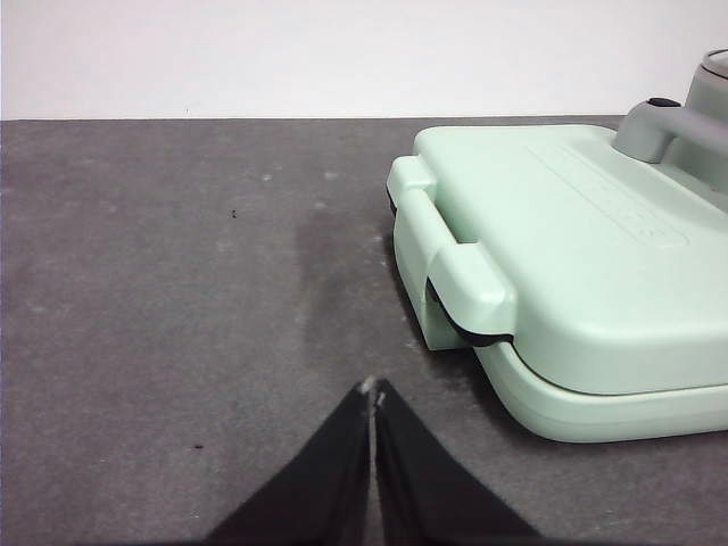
### Is it the spot at pixel column 352, row 413 or the griddle located at column 570, row 249 that's farther from the camera?
The griddle located at column 570, row 249

